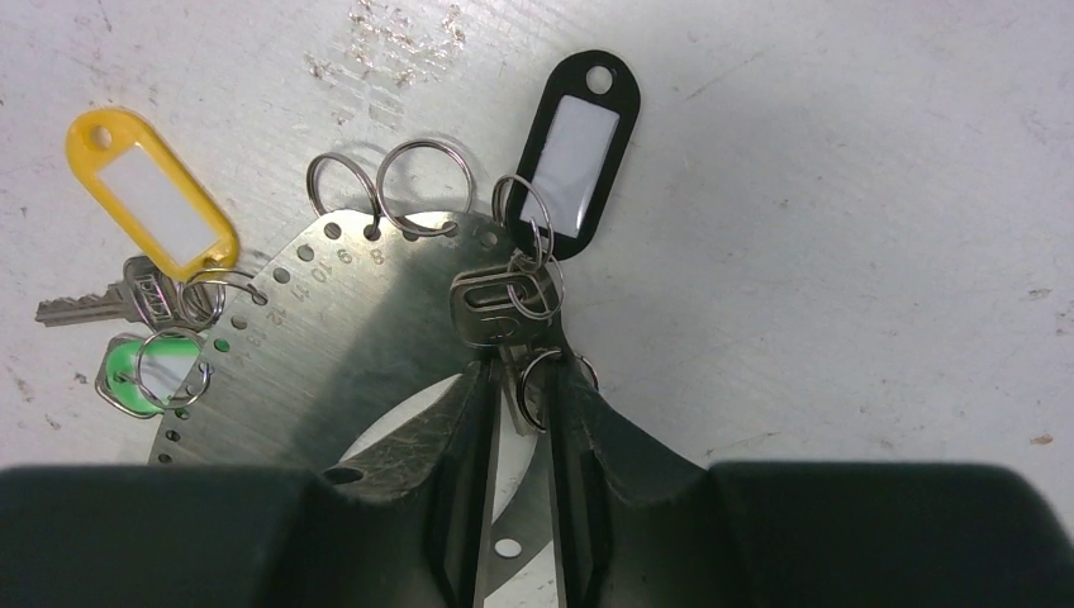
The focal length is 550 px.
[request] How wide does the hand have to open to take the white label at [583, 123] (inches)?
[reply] Somewhere near 0.6 inches.
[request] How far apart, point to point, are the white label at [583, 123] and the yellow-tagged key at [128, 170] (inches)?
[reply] approx 4.6 inches
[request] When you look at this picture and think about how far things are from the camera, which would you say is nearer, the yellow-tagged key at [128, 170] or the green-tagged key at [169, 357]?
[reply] The yellow-tagged key is nearer.
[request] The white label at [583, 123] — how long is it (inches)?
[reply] close to 1.1 inches
